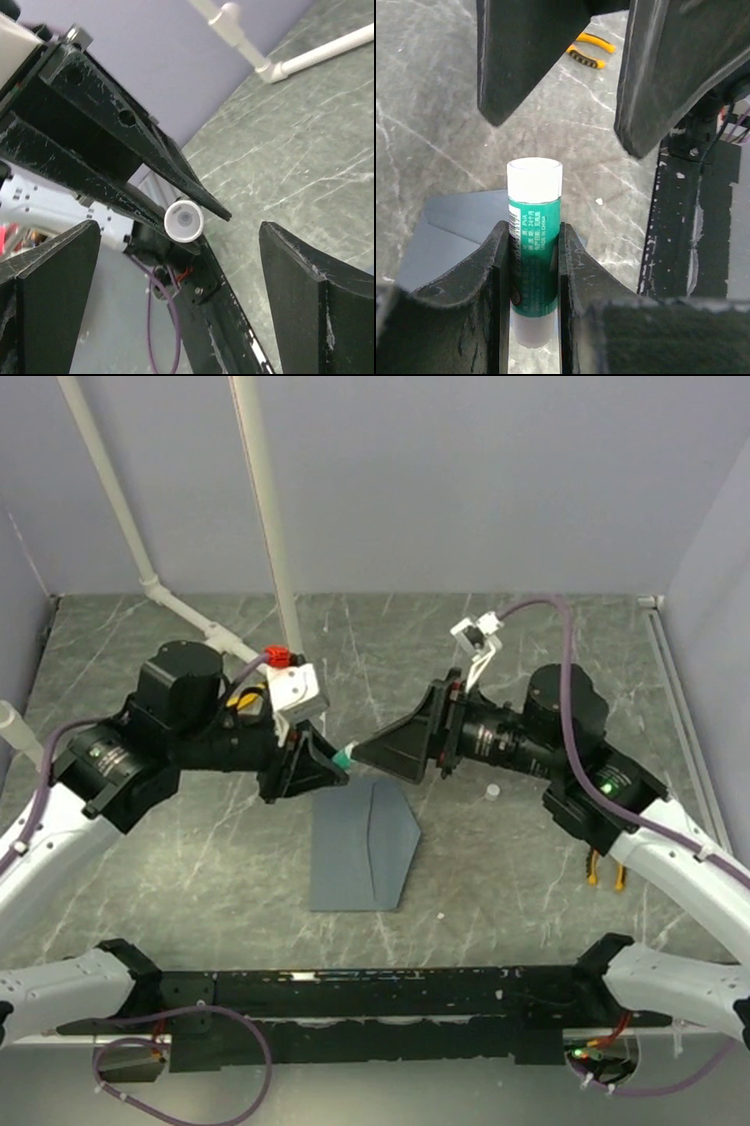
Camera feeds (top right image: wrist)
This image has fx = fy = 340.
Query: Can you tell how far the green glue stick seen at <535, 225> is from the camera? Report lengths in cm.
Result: 11.7
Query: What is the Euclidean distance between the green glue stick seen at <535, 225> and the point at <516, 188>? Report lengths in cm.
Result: 1.5
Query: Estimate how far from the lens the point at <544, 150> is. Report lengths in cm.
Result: 49.7
